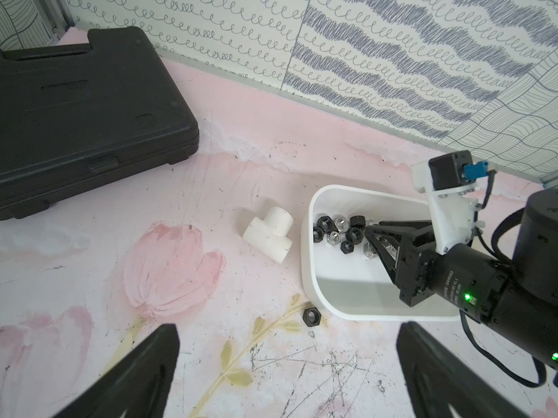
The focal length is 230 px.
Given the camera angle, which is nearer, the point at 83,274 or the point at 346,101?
the point at 83,274

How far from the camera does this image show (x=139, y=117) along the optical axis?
0.301m

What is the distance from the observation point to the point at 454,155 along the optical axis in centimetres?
21.4

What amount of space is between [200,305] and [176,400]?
8.5 cm

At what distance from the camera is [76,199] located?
0.301 meters

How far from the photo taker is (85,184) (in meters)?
0.292

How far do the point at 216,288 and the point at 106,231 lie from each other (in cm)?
14.6

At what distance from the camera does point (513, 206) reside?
0.556 m

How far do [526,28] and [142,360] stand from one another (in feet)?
2.019

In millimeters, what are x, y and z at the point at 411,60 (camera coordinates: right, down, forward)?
(245, -258, 417)

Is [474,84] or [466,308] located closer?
[466,308]

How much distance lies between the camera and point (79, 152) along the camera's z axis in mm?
262

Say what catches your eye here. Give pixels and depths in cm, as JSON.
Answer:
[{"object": "tabletop", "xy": [211, 173], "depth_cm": 35.7}, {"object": "pipe fitting", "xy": [269, 233], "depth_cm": 31.6}, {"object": "single black nut", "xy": [312, 315], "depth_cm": 30.9}]

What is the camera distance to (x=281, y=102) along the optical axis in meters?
0.470

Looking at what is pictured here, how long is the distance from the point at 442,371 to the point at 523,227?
18.1cm

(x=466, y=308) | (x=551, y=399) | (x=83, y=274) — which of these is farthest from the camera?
(x=551, y=399)

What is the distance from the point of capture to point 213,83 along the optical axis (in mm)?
443

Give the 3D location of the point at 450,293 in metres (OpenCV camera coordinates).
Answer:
(0.173, 0.079, 0.229)
